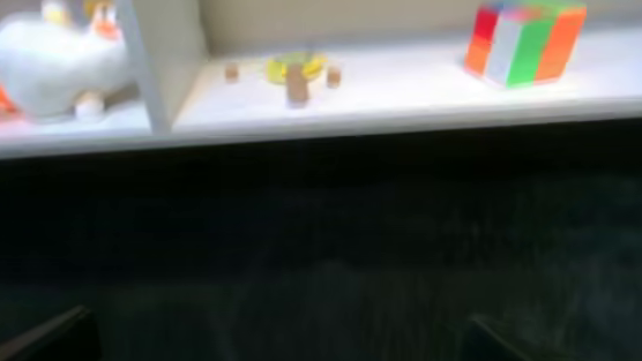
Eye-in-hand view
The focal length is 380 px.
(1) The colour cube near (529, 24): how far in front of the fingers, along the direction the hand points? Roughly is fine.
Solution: roughly 21cm
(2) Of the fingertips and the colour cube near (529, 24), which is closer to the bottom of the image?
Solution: the fingertips
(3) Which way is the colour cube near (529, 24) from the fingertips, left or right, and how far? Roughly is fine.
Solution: 17cm to the right
